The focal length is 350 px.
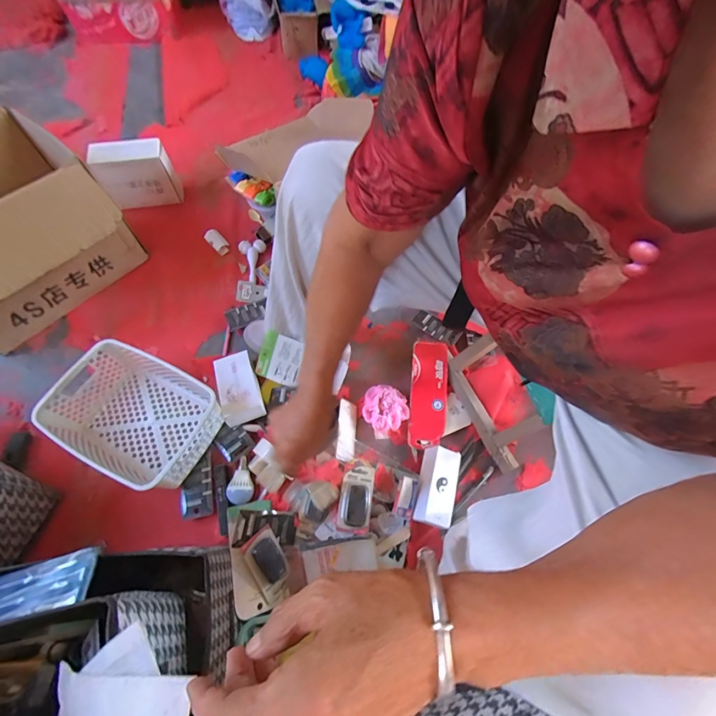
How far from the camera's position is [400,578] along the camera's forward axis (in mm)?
177

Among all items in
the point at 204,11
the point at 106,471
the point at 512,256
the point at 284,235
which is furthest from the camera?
the point at 204,11

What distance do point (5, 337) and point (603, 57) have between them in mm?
1034

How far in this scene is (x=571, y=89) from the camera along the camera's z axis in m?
0.133

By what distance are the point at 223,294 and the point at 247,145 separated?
0.447 metres

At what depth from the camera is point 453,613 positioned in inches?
6.47

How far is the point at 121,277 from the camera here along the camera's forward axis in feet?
2.817

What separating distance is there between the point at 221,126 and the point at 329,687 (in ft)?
4.834

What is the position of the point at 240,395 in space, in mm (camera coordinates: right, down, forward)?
(-230, 73, 684)

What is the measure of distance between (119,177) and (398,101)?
3.080ft

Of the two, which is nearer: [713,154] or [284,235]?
[713,154]

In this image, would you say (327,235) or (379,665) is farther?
(327,235)

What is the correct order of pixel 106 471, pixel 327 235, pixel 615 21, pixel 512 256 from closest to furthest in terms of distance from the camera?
pixel 615 21, pixel 512 256, pixel 327 235, pixel 106 471

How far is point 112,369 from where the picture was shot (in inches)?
28.05

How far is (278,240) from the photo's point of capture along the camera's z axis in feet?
1.555

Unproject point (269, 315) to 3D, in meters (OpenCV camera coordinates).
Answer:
(-0.160, -0.077, 0.635)

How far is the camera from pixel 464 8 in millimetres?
141

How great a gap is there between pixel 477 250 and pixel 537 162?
8.4 centimetres

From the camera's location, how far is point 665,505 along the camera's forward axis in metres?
0.198

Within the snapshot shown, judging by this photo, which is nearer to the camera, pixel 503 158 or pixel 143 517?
pixel 503 158

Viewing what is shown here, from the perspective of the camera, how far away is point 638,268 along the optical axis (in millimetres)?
165

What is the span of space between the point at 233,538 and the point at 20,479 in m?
0.360

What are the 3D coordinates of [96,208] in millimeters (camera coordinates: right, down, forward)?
(-507, -290, 678)
